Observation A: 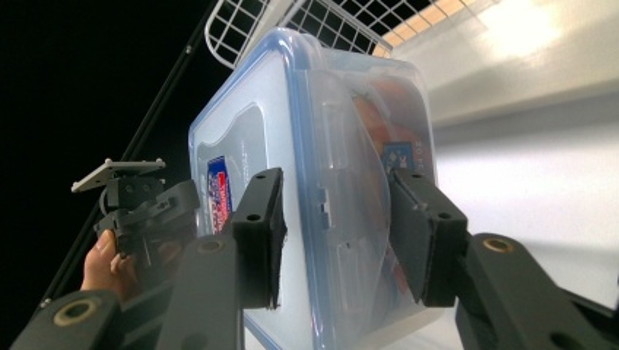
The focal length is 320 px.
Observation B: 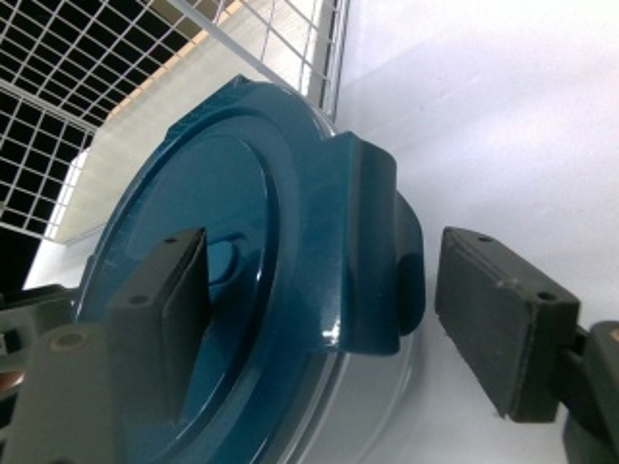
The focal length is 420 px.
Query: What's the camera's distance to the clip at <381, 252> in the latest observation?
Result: It's about 77mm away.
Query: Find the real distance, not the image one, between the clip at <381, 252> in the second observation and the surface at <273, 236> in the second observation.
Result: ~23mm
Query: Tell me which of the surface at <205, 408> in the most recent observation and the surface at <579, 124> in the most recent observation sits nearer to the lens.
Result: I'd say the surface at <205, 408> in the most recent observation.
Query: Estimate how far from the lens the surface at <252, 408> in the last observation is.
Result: It's about 71mm away.
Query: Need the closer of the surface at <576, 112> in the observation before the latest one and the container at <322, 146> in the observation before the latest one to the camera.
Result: The container at <322, 146> in the observation before the latest one sits closer.
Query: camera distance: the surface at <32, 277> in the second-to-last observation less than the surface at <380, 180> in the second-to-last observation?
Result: nope
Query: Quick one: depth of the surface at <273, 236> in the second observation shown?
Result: Estimated at 86mm.
